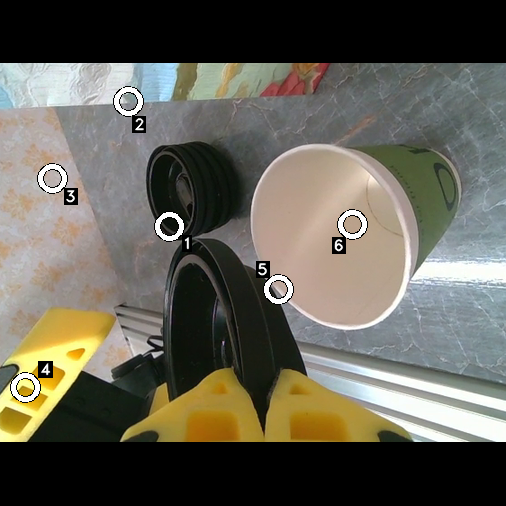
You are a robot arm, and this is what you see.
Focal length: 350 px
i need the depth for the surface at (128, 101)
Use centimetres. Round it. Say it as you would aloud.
Seventeen centimetres

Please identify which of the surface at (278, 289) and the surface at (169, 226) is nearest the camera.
The surface at (278, 289)

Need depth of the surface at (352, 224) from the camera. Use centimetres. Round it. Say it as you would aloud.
Twenty-four centimetres

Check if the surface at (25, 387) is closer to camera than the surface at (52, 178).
Yep

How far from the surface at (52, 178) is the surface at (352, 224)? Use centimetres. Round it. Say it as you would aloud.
Sixty-six centimetres

